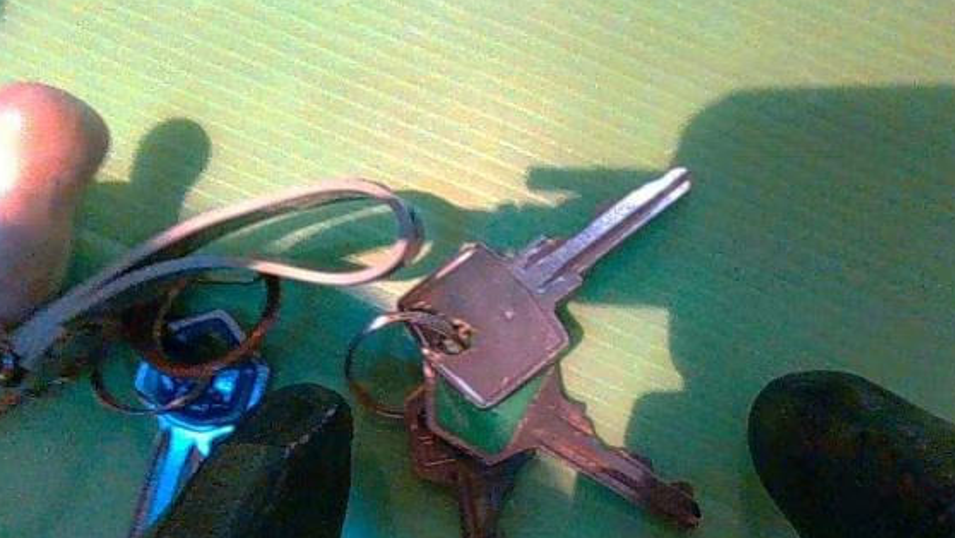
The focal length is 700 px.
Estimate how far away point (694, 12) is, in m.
0.109
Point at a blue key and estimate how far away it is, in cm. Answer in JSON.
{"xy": [192, 429], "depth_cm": 10.2}
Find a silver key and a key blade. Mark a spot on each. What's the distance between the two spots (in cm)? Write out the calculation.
Silver key: at (504, 298), depth ≈ 10.2 cm
Key blade: at (553, 261), depth ≈ 10.2 cm
Offset across the image ≈ 0.9 cm
Depth offset = 10.2 - 10.2 = 0.0 cm
Total distance = √(offset across the image² + depth offset²) = √(0.9² + 0.0²) = 0.9 cm
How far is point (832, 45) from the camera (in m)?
0.107
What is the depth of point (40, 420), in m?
0.108
